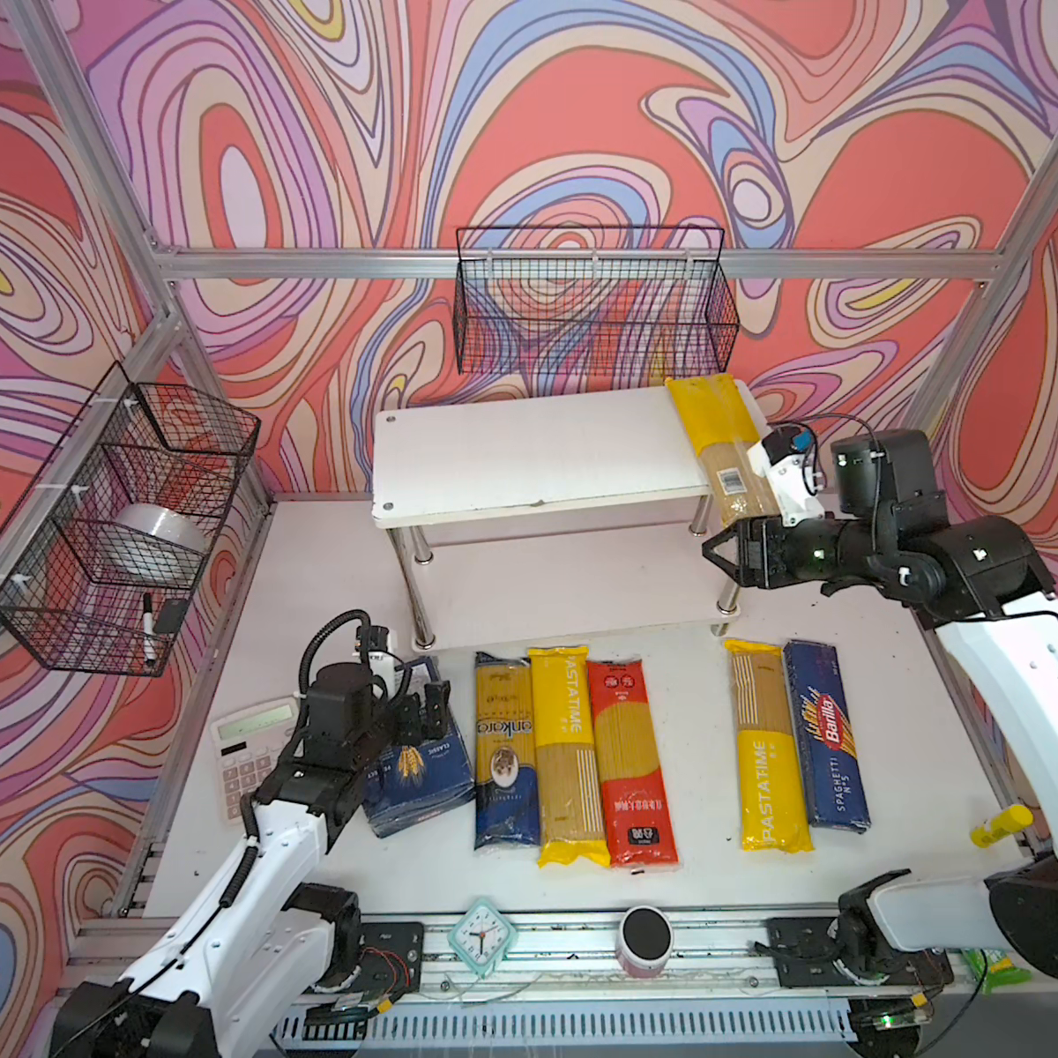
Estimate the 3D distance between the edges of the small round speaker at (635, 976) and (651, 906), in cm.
7.1
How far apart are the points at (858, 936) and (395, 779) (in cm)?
54.4
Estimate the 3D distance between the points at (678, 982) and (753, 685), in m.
0.394
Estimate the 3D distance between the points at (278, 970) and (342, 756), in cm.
18.1
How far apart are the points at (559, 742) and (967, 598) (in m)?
0.579
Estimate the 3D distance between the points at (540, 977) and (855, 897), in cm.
35.9
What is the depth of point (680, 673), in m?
0.981
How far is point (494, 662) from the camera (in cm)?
98.0
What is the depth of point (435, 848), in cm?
83.2
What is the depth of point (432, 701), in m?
0.777
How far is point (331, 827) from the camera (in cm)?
59.5
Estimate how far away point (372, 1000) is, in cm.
70.9
